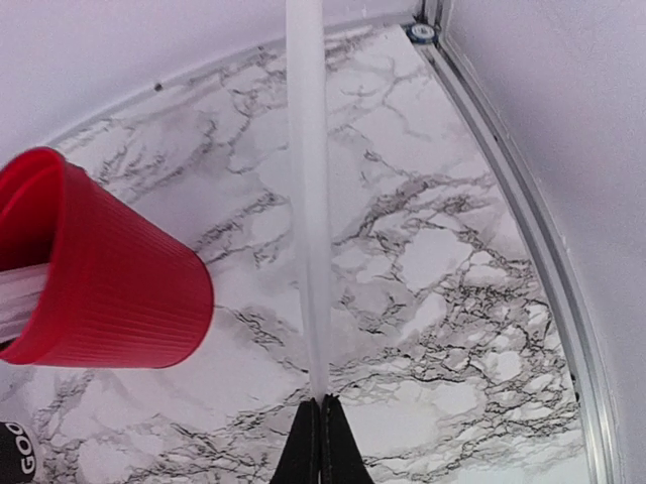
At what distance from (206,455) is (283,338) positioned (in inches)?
4.34

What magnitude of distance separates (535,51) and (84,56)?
0.451 metres

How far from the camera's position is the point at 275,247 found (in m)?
0.263

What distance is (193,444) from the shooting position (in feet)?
0.723

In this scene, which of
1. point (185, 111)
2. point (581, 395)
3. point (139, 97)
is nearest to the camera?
point (581, 395)

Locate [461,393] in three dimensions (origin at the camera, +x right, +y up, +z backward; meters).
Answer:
(0.102, -0.107, -0.210)

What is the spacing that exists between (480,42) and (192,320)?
0.381m

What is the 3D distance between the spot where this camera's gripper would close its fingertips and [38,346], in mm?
119

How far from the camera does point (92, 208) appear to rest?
134mm

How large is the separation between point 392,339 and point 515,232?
0.417 feet

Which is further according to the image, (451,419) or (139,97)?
(139,97)

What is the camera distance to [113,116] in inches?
13.46

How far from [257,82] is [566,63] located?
284 mm

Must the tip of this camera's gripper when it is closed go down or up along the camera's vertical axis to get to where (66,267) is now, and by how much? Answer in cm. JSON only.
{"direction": "up", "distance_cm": 4.1}

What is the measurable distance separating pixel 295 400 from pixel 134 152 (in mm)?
279

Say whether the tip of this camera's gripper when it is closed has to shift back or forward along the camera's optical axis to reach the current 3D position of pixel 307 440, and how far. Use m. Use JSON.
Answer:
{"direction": "back", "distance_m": 0.023}

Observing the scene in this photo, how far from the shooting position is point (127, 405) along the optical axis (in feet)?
0.771

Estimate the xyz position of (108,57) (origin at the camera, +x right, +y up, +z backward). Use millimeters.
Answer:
(-230, 202, -305)

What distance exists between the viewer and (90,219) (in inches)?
5.13

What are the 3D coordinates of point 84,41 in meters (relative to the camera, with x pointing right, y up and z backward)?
(-0.245, 0.210, -0.273)

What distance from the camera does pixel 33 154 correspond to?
0.446 feet

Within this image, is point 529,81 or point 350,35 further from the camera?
point 350,35

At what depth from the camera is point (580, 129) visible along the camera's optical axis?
0.695 feet

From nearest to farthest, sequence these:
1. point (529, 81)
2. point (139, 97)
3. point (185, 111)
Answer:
1. point (529, 81)
2. point (185, 111)
3. point (139, 97)

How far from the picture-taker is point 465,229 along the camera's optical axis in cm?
24.8

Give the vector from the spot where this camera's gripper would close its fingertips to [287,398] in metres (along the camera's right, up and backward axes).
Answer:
(-0.020, -0.059, -0.131)

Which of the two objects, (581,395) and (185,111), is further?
(185,111)
